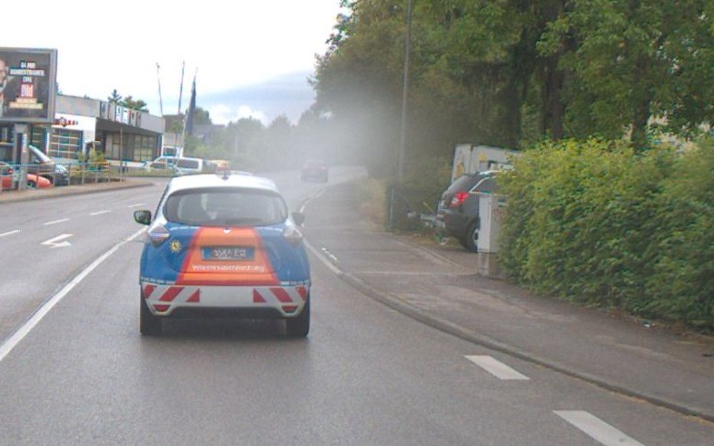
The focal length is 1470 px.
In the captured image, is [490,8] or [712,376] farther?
[490,8]

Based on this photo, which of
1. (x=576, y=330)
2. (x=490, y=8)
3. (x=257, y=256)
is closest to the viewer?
(x=257, y=256)

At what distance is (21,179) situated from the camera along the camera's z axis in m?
57.0

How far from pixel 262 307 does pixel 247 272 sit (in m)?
0.34

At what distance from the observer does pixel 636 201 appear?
676 inches

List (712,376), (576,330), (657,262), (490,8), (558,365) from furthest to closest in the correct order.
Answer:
(490,8), (657,262), (576,330), (558,365), (712,376)

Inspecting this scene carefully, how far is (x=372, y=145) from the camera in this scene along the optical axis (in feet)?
202

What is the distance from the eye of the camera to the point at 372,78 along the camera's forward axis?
65.0 m

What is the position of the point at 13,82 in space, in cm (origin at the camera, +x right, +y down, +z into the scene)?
(-1356, -531, 5694)

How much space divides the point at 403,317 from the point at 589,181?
295cm

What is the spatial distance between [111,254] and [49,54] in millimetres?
32867

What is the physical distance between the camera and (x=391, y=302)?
1853 centimetres

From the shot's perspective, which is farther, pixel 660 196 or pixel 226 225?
pixel 660 196

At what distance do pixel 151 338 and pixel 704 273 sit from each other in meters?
5.78

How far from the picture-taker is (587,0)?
1398 inches

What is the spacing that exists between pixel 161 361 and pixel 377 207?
124 ft

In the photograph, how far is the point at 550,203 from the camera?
19819mm

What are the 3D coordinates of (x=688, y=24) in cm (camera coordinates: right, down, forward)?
(800, -462, 3635)

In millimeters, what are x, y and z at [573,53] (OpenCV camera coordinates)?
(6094, -4589, 42125)

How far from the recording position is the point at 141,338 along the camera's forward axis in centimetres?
1388

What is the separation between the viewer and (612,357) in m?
12.7

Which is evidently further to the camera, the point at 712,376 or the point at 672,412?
the point at 712,376

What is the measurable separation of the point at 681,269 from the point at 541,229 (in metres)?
5.05
